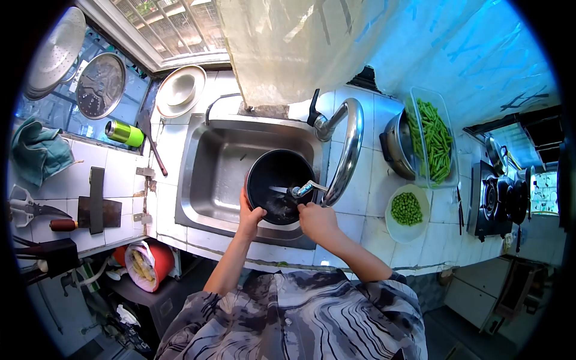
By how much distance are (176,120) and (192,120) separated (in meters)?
0.080

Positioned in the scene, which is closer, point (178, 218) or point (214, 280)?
point (214, 280)

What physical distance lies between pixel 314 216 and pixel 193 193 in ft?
1.530

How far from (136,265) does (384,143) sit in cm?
112.1

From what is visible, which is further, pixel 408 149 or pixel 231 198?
pixel 231 198

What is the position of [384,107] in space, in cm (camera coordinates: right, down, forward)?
(36.1, -30.1, 60.2)

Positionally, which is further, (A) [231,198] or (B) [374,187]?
(A) [231,198]

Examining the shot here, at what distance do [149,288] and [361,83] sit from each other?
120.6 cm

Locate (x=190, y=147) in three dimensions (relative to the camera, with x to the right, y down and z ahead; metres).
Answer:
(-0.354, -0.131, 0.572)

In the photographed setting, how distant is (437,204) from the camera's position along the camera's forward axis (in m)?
0.593

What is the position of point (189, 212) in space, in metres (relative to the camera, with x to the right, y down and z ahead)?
(-0.352, 0.093, 0.566)

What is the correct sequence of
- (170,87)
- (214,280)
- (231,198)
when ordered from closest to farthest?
(214,280), (170,87), (231,198)

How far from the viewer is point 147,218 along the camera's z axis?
56.7 cm

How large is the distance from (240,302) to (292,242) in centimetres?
31.1

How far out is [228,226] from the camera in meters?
0.598

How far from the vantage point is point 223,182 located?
2.602 feet

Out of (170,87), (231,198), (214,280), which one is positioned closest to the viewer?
(214,280)

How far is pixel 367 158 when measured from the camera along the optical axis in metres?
0.583

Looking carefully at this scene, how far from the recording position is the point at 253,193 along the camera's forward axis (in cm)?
54.6

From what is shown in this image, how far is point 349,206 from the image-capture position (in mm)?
596

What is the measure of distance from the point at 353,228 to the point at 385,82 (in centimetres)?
49.0

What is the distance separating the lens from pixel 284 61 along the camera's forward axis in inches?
12.52

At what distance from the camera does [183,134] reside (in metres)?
0.575
